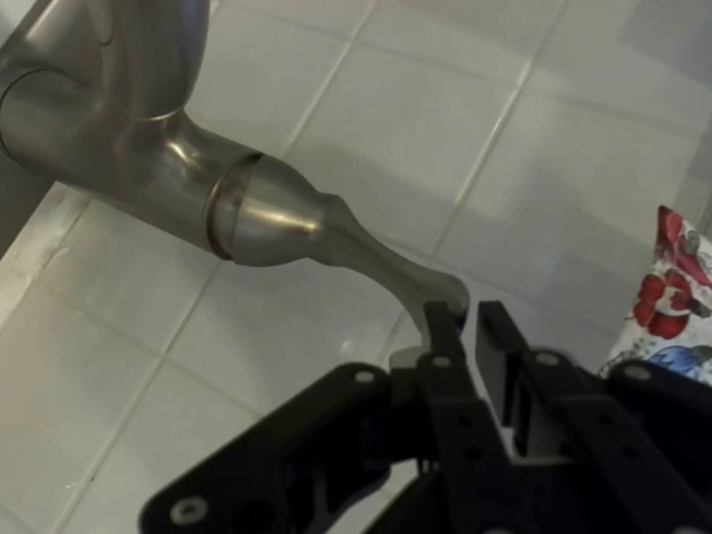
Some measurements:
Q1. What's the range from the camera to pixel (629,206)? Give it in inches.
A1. 10.4

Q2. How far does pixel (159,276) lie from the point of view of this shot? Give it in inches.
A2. 12.9

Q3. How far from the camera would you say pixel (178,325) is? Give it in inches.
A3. 12.3

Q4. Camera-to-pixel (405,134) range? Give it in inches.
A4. 12.3

